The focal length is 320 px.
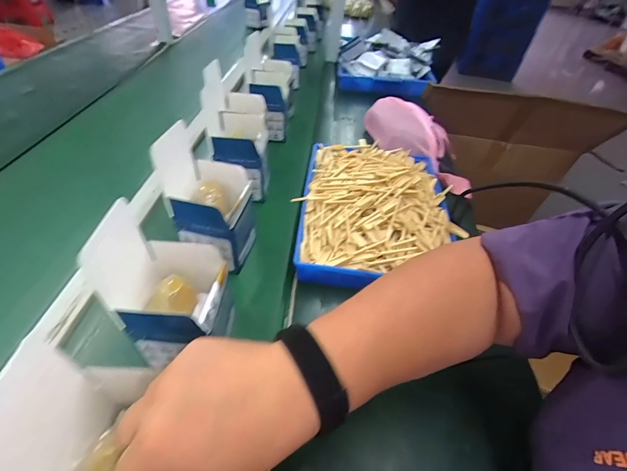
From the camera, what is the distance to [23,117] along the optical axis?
693 millimetres

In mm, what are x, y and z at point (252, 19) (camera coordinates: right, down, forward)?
(-260, -916, 1365)

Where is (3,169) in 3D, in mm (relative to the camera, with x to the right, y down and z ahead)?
(-653, -139, 679)

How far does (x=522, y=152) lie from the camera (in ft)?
3.502

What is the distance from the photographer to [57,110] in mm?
750

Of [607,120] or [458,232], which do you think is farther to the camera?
[607,120]

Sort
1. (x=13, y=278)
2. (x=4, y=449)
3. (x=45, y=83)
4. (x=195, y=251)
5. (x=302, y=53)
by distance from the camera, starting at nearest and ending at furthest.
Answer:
(x=4, y=449) < (x=195, y=251) < (x=13, y=278) < (x=45, y=83) < (x=302, y=53)

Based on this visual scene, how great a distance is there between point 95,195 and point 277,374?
80.0 centimetres

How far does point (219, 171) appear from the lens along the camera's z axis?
444mm

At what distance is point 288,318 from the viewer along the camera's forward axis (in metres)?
0.422

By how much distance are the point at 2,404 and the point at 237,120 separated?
18.66 inches

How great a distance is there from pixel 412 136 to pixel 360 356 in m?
0.551

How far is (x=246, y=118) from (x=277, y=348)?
17.22 inches

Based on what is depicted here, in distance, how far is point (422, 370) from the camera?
0.264 m

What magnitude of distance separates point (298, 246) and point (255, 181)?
0.541 ft

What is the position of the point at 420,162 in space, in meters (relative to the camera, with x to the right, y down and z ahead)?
(0.209, -0.143, 0.627)

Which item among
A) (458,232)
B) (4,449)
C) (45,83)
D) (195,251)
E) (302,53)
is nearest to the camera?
(4,449)

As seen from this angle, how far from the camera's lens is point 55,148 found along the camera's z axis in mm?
717

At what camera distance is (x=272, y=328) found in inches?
17.00

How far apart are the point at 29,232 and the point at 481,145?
129.4 centimetres

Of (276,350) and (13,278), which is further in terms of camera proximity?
(13,278)

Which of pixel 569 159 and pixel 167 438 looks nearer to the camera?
pixel 167 438

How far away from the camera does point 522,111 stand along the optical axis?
3.119ft
